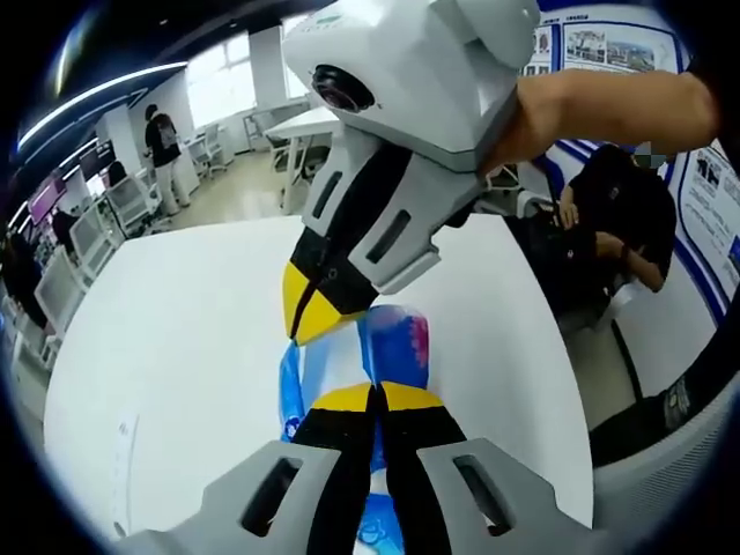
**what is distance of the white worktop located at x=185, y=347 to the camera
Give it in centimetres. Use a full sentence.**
From the viewpoint of this photo, the white worktop located at x=185, y=347 is 25.0 cm away.

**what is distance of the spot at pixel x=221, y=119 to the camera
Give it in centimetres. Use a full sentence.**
From the viewpoint of this photo, the spot at pixel x=221, y=119 is 323.7 cm away.

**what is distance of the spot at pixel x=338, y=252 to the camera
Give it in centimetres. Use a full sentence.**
From the viewpoint of this photo, the spot at pixel x=338, y=252 is 11.8 cm away.

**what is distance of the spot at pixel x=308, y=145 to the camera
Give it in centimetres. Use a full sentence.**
From the viewpoint of this photo, the spot at pixel x=308, y=145 is 181.9 cm away.

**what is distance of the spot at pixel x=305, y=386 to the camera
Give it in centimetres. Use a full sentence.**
From the viewpoint of this photo, the spot at pixel x=305, y=386 is 13.0 cm away.

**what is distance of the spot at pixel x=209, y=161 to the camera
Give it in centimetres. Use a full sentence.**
From the viewpoint of this photo, the spot at pixel x=209, y=161 is 307.4 cm away.

